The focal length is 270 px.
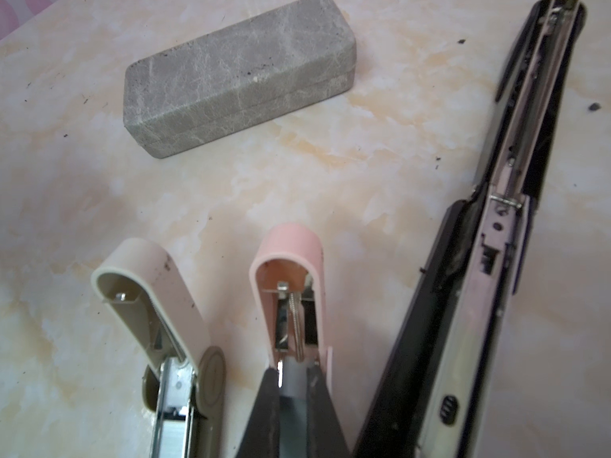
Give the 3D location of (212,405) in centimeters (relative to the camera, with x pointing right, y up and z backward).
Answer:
(-4.1, -7.3, -11.5)

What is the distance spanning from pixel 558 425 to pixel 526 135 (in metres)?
0.116

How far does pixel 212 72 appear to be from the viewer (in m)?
0.175

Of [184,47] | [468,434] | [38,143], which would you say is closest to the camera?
[468,434]

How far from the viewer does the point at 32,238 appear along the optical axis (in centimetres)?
18.3

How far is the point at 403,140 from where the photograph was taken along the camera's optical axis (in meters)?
0.175

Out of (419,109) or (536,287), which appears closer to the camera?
(536,287)

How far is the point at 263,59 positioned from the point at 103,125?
0.157m

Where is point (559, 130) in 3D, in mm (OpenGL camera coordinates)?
(146, 54, -164)

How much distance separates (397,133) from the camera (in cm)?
17.8

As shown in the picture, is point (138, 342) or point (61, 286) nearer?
point (138, 342)

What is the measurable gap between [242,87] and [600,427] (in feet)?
0.741

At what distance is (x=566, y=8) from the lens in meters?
0.161

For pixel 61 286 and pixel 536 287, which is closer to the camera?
pixel 536 287

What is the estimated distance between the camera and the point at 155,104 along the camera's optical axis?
170 mm

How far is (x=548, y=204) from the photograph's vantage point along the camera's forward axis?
0.483 feet

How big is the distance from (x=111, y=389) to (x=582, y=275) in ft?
0.778

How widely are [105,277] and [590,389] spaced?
7.36 inches

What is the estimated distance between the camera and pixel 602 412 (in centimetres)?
11.1

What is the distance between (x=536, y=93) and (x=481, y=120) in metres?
0.034

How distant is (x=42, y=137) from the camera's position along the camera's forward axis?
22.9 cm

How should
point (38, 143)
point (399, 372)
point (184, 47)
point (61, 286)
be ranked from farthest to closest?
point (38, 143)
point (184, 47)
point (61, 286)
point (399, 372)

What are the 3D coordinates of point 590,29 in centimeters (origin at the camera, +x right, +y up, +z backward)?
(19.1, 12.6, -19.3)
